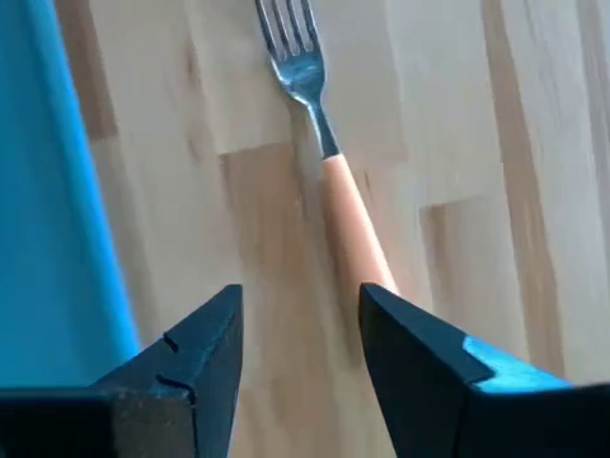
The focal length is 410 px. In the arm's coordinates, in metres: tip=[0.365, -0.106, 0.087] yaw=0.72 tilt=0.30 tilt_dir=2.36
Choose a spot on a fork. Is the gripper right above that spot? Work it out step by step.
Fork: pixel (325, 140)
Spot straight below the gripper: (291, 256)
Gap right in the picture ≈ 0.015 m
Gap up in the picture ≈ 0.056 m
Picture right, in the arm's axes = (cos(yaw), sin(yaw)) = (cos(0.72), sin(0.72)) = (0.752, 0.659)
Picture up, in the arm's axes = (-sin(yaw), cos(yaw)) = (-0.659, 0.752)
Move = gap right · picture right + gap up · picture up = 0.015 · (0.752, 0.659) + 0.056 · (-0.659, 0.752) = (-0.026, 0.052) m
Goal = tip + move = (0.365, -0.106) + (-0.026, 0.052) = (0.339, -0.054) m
Distance to move = √((-0.026)² + 0.052²) = 0.058 m
Lined up (within 0.02 m)? 0.058 ≥ 0.02, so no
